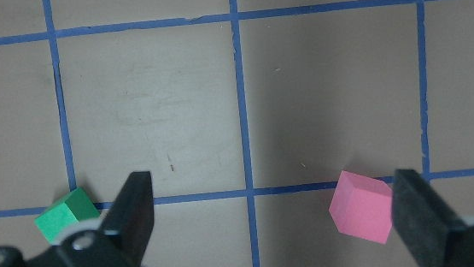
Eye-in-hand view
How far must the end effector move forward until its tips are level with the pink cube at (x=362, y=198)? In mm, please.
286mm

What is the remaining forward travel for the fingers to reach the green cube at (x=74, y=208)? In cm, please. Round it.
31cm

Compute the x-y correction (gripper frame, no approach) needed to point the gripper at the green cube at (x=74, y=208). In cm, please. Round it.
23cm left / 19cm down

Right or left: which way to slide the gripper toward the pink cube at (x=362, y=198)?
right

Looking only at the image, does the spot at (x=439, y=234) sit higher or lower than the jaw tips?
lower

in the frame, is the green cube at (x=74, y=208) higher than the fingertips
no

